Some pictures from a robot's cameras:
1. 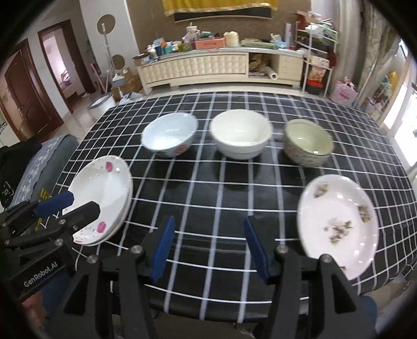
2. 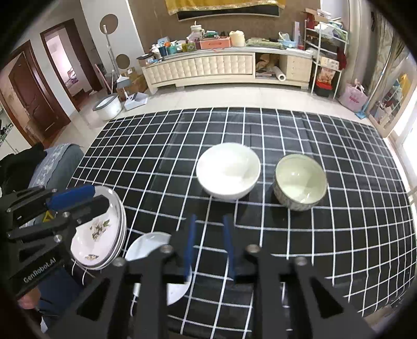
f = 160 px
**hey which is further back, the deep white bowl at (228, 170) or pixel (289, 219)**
the deep white bowl at (228, 170)

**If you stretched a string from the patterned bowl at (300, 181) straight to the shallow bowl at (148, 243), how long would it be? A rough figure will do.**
about 0.30m

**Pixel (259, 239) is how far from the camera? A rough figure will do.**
about 0.25m

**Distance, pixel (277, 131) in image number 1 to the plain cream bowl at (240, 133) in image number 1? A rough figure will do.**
about 0.10m

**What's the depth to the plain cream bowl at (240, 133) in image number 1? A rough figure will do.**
about 0.31m

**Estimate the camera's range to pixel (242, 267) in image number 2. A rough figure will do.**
about 0.07m

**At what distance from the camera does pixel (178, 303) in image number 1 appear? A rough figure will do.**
about 0.16m

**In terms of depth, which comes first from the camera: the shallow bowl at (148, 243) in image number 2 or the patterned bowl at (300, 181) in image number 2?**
the shallow bowl

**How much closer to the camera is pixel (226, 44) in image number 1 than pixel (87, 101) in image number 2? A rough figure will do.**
1.13m

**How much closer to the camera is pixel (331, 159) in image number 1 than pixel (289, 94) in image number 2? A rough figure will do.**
0.95m

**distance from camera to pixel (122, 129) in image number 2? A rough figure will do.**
about 0.50m

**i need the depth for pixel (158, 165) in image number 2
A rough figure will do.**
about 0.37m

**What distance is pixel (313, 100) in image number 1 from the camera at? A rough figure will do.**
about 0.42m

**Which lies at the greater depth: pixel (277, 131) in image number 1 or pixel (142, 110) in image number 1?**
pixel (142, 110) in image number 1

